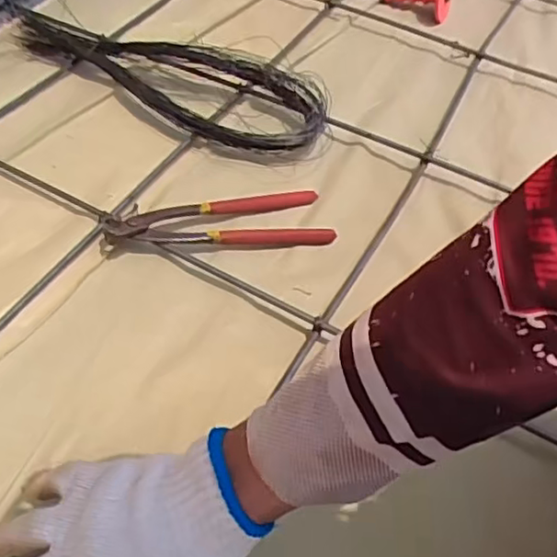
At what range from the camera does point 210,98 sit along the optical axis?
764mm

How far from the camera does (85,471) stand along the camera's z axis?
38.8 cm

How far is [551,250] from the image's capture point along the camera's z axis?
0.260 m

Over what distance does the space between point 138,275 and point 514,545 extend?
373 mm

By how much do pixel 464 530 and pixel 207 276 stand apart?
0.975 feet

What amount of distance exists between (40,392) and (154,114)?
373mm

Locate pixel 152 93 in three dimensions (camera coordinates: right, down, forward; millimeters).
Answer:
(-147, -215, 713)

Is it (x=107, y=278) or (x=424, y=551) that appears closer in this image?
(x=424, y=551)

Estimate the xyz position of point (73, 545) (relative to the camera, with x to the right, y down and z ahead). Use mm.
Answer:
(-115, 149, 349)

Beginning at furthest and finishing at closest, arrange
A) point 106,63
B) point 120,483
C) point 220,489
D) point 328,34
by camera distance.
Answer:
point 328,34
point 106,63
point 120,483
point 220,489

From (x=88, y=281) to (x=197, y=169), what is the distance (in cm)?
19.3

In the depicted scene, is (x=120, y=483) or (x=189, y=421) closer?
(x=120, y=483)

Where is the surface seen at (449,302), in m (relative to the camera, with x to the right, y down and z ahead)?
(0.077, 0.011, 0.282)

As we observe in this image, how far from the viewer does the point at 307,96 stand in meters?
0.725

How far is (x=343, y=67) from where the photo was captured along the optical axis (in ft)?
2.633

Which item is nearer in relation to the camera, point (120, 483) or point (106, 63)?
point (120, 483)

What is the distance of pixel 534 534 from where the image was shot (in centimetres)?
46.2

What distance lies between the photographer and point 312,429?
0.318m

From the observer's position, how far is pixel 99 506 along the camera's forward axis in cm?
35.8

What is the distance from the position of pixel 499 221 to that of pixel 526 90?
673 millimetres

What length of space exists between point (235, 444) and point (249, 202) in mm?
339

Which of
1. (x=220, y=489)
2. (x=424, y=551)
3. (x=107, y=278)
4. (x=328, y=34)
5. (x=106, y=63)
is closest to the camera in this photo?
(x=220, y=489)

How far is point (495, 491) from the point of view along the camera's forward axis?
480mm
